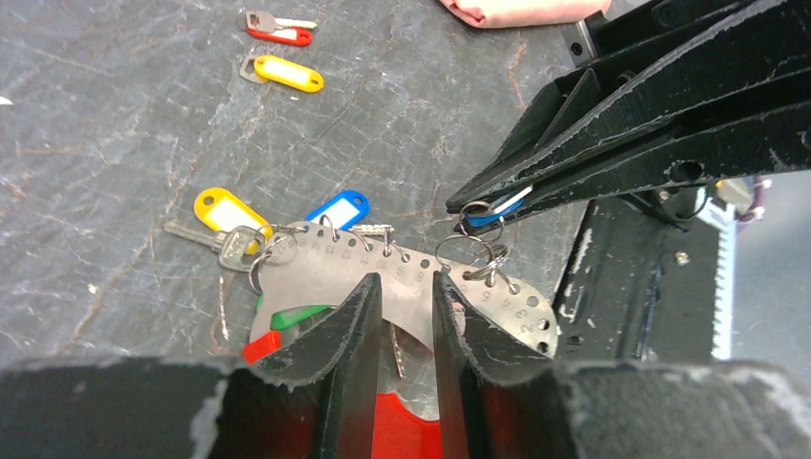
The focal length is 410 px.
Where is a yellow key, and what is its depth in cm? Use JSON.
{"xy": [224, 212], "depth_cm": 22.9}
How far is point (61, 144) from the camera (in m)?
0.23
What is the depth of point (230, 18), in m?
0.31
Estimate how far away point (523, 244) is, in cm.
28.7
